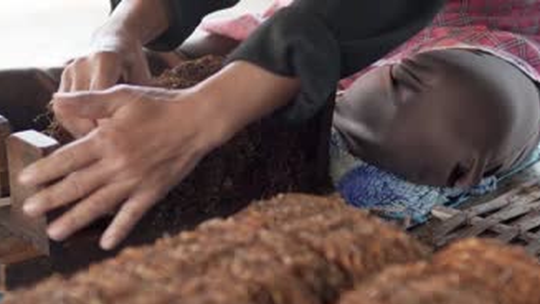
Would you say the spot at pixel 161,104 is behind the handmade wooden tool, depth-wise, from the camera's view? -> No.
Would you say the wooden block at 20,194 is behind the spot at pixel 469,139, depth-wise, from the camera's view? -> No.
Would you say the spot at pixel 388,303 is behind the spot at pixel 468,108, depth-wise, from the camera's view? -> No.
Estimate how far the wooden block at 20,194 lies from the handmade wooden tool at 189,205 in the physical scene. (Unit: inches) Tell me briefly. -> approx 7.1 inches
